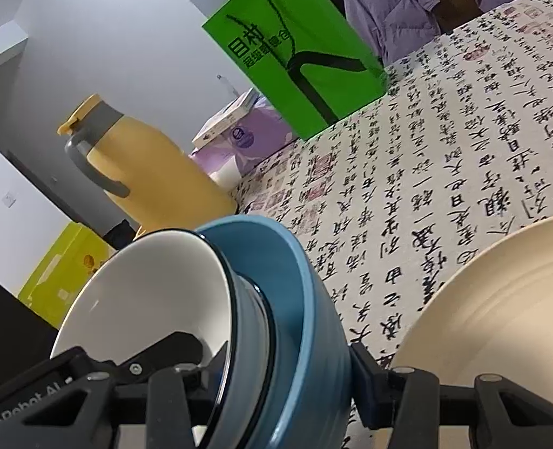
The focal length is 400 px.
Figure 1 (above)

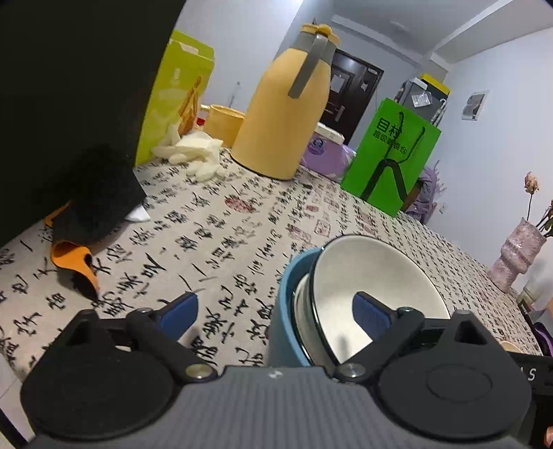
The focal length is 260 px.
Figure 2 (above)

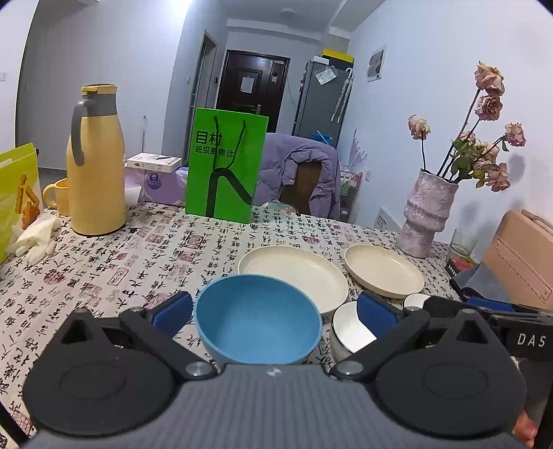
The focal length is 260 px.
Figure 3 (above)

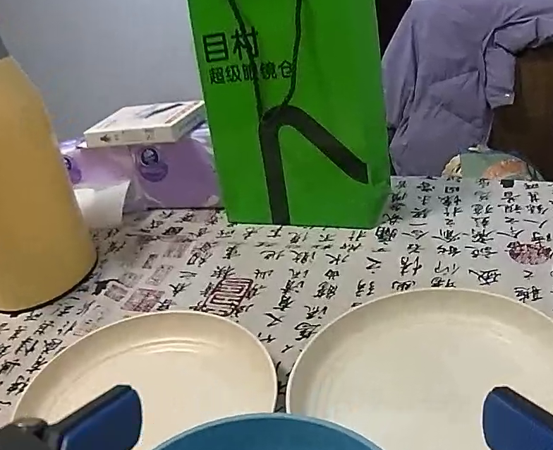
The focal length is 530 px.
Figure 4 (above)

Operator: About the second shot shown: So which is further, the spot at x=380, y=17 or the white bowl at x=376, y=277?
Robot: the spot at x=380, y=17
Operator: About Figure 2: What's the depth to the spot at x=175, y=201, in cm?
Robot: 30 centimeters
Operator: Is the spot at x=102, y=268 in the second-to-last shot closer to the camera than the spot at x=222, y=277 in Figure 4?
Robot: yes
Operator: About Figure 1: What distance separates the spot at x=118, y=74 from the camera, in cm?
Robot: 306 centimeters
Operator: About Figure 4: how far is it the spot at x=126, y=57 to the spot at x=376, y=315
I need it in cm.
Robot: 305 centimeters
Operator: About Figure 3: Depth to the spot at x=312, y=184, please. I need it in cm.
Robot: 132 centimeters
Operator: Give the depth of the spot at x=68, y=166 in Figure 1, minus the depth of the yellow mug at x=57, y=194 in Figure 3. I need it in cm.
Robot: 337 centimeters
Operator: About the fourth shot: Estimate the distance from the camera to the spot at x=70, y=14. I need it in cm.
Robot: 303 centimeters
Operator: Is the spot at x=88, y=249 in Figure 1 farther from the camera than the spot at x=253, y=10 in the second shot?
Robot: no
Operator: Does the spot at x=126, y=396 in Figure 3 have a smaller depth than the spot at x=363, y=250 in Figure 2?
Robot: yes
